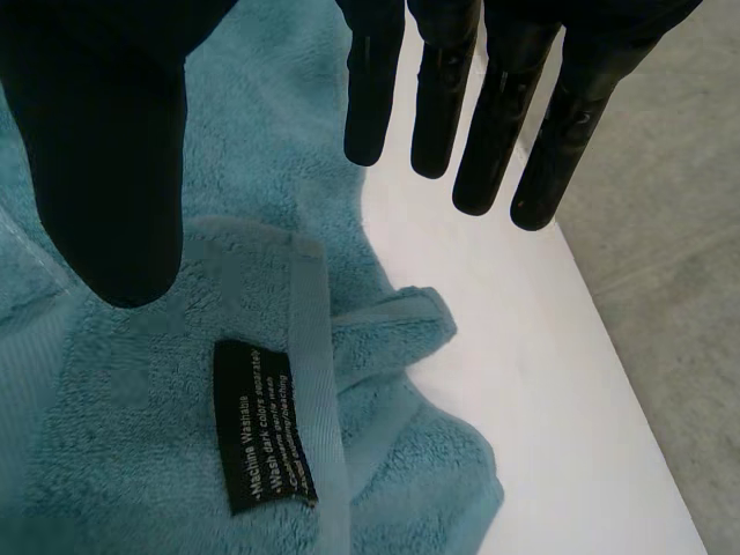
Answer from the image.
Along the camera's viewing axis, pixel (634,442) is 44.8 centimeters out.
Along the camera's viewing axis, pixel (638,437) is 46.3 centimeters out.
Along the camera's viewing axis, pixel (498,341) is 35.6 centimeters out.
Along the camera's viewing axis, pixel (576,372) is 42.9 centimeters out.
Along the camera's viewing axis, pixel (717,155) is 50.3 centimeters out.
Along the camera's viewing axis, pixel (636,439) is 45.5 centimeters out.
